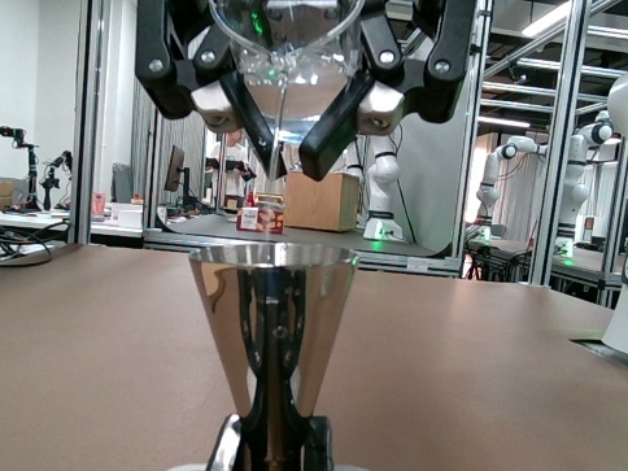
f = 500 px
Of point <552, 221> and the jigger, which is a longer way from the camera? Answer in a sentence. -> Of point <552, 221> and the jigger, the more distant from the viewpoint is point <552, 221>.
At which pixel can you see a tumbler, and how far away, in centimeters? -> <287, 17>, 23 cm
